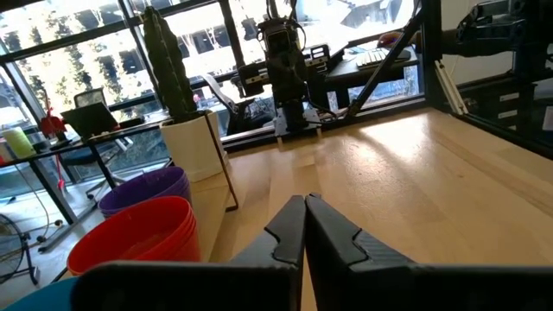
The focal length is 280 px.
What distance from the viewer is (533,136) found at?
470 millimetres

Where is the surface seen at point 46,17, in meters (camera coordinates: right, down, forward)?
(-2.368, -1.429, 2.816)

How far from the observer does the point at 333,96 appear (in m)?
1.263

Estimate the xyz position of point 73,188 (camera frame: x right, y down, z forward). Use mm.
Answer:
(-2329, 347, 3141)

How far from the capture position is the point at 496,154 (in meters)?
0.453

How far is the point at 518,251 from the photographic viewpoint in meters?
0.278

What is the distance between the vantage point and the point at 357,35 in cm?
288.3

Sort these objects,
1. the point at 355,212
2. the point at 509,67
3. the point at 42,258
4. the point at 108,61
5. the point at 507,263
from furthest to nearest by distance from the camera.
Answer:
the point at 108,61
the point at 42,258
the point at 509,67
the point at 355,212
the point at 507,263

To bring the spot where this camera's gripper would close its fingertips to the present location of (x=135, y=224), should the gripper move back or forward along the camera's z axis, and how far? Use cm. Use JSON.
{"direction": "forward", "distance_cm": 21.7}

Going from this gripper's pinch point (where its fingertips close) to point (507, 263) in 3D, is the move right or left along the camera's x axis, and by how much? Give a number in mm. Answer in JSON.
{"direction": "right", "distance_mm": 212}

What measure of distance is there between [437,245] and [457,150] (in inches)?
9.99

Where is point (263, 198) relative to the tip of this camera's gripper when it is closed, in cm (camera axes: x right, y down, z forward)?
(-3.9, 5.3, 39.7)

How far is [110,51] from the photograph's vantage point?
294.6cm

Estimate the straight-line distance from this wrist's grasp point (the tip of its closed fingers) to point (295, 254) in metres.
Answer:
0.049

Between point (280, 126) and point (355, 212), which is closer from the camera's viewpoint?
point (355, 212)

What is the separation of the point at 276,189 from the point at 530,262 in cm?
35.9

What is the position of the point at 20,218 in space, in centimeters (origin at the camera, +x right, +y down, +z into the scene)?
(-240.6, 56.5, 257.3)

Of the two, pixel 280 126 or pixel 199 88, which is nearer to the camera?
pixel 280 126

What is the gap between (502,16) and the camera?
0.641m

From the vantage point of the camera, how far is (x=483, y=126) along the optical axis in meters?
0.547

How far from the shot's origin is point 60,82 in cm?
304.7

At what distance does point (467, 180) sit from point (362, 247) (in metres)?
0.429

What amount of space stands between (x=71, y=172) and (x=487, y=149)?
3822 mm

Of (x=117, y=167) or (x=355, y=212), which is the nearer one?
(x=355, y=212)

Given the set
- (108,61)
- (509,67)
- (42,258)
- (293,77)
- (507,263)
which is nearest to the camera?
(507,263)

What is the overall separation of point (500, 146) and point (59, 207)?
2.910m

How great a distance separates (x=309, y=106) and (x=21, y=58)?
3.612 metres
